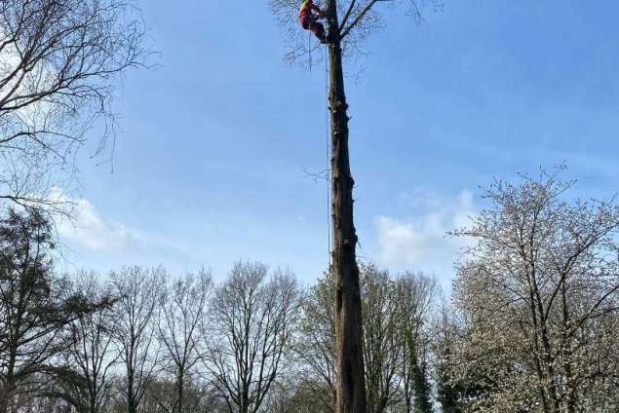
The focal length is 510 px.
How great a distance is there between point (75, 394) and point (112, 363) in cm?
1609

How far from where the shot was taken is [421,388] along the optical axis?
82.7 ft

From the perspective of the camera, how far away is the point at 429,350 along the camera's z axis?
2097 cm

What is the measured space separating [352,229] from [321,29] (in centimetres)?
250

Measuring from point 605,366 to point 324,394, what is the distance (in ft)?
47.2

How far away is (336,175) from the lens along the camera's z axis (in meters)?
5.46

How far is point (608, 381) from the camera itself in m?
11.0

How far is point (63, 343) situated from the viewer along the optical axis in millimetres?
11555

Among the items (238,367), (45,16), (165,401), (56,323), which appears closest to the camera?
(45,16)

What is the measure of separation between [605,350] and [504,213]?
369 cm

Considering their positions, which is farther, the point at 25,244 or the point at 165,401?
the point at 165,401

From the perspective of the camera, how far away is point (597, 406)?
11086 mm

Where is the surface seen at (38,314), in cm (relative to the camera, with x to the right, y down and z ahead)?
(-546, 217, 1038)

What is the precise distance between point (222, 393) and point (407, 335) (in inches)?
449

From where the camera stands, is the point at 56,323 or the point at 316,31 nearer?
the point at 316,31

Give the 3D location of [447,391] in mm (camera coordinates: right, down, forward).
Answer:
(7010, 9355, 26078)

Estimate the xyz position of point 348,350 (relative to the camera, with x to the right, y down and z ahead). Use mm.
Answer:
(363, 1338, 4793)

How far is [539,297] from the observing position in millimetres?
11477

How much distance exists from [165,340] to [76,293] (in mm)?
18938

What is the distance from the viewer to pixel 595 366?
1083 centimetres

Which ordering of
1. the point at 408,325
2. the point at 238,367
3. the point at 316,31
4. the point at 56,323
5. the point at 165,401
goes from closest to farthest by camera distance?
the point at 316,31
the point at 56,323
the point at 408,325
the point at 238,367
the point at 165,401

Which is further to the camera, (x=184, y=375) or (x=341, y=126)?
(x=184, y=375)

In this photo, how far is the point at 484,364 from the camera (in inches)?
506
